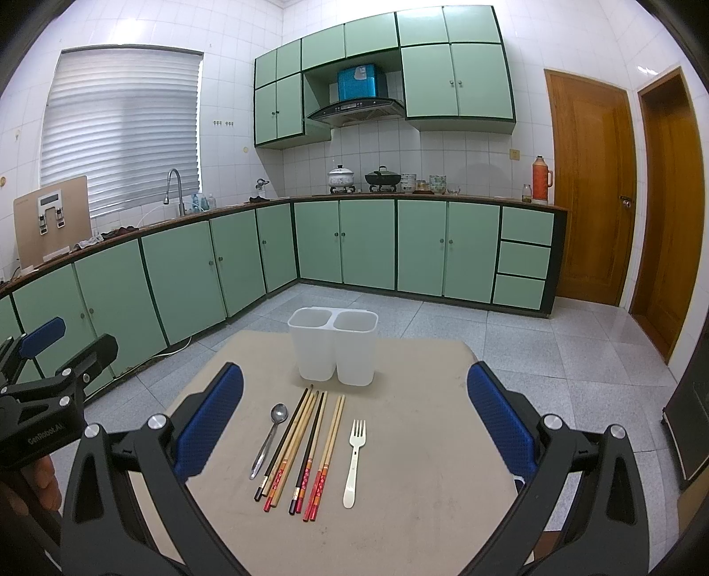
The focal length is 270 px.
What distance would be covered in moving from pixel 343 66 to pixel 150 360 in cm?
262.8

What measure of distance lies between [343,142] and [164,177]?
1648 millimetres

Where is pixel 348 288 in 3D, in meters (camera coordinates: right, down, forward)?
(-0.069, -0.020, 2.276)

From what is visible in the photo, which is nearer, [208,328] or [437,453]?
[437,453]

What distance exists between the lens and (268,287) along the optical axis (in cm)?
211.1

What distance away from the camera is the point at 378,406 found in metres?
0.427

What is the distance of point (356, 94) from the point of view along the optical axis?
1.819 metres

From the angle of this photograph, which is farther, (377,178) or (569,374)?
(377,178)

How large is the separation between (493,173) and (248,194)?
7.260ft

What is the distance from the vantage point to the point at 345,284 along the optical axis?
2264 millimetres

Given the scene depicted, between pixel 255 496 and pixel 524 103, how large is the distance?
2.609 m

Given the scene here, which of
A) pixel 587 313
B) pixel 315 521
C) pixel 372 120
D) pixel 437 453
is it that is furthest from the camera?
pixel 372 120

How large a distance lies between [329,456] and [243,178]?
2550 millimetres

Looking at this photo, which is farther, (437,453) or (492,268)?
(492,268)

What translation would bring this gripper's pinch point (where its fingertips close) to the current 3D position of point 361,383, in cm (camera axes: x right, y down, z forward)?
(0.9, 13.2, 34.6)

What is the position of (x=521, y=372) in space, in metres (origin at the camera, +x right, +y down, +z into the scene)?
(0.830, 0.411, 1.139)

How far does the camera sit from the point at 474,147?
183.5cm

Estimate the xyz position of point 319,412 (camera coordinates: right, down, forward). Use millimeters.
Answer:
(-61, 202, 417)

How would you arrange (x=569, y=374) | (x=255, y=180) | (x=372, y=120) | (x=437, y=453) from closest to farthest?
(x=437, y=453)
(x=569, y=374)
(x=372, y=120)
(x=255, y=180)

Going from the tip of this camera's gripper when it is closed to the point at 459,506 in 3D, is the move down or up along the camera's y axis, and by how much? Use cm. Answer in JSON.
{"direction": "down", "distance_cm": 23.1}

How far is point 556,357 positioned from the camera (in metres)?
1.186

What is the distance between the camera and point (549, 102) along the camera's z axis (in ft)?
4.430

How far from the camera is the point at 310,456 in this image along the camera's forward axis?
1.088 feet

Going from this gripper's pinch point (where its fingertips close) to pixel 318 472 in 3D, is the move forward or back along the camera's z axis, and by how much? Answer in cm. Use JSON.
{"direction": "forward", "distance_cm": 17.5}

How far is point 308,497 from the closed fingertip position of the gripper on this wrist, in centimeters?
27.4

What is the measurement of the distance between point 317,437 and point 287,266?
6.699 ft

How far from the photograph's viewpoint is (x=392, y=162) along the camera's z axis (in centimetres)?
220.4
